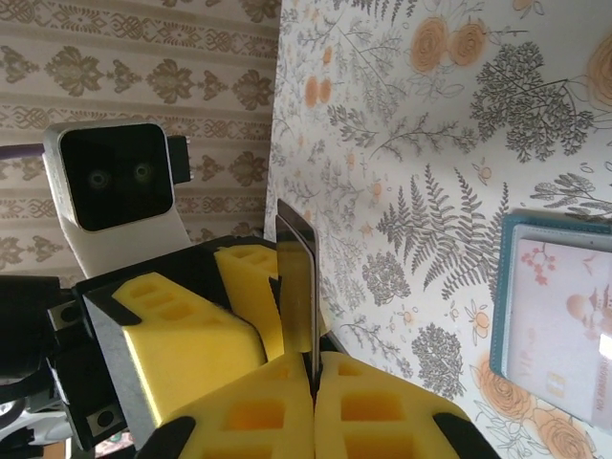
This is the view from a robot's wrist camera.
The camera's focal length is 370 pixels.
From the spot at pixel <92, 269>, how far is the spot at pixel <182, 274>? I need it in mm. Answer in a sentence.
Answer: The 3D distance between the spot at pixel <92, 269> and the spot at pixel <182, 274> comes to 37 mm.
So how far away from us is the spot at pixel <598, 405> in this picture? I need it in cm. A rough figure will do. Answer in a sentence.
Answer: The camera is separated from the spot at pixel <598, 405> by 18 cm.
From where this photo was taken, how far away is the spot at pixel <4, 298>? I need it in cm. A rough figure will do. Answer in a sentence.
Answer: Seen from the camera, the spot at pixel <4, 298> lies at a depth of 19 cm.
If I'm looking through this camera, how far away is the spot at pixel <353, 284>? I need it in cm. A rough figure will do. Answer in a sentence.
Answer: The spot at pixel <353, 284> lies at roughly 41 cm from the camera.
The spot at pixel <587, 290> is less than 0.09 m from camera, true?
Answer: No.
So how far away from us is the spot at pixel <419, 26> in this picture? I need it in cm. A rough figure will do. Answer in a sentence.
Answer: The spot at pixel <419, 26> sits 30 cm from the camera.
